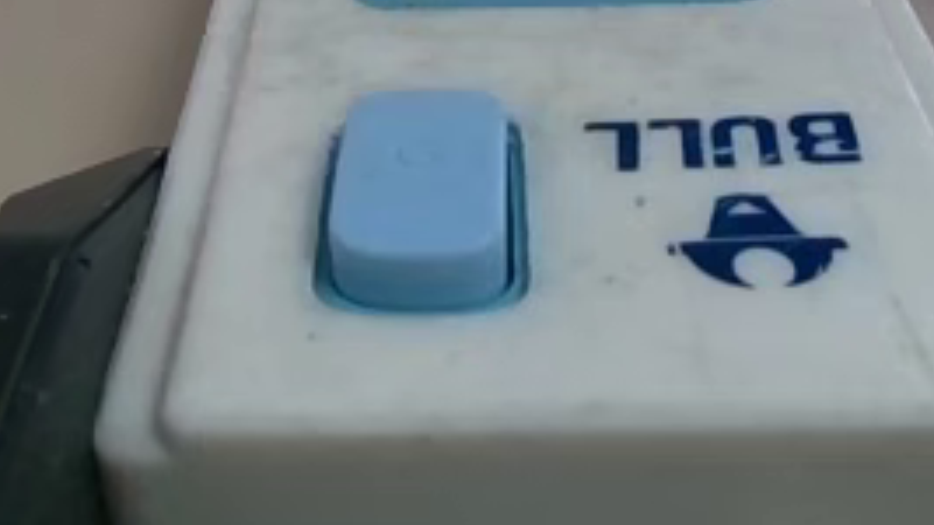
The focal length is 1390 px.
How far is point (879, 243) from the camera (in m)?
0.085
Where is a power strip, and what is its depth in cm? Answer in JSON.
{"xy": [596, 337], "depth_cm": 8.0}
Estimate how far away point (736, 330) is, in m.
0.080
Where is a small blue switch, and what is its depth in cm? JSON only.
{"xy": [418, 222], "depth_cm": 8.4}
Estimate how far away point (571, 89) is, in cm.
9.9
